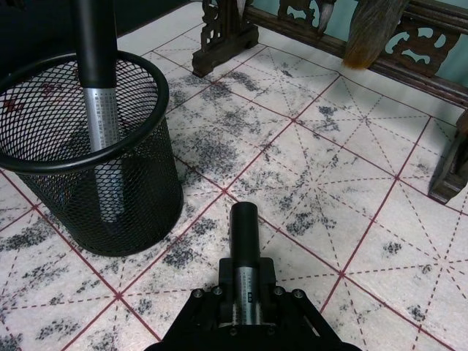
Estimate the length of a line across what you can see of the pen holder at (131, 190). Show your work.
Real size: about 12.1 cm
Opposite edges: (74, 54), (101, 254)
Size in the image = sqrt((101 - 74)^2 + (254 - 54)^2) = 202 px
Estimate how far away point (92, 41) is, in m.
0.137
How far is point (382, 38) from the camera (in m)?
0.197
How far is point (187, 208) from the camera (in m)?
0.212
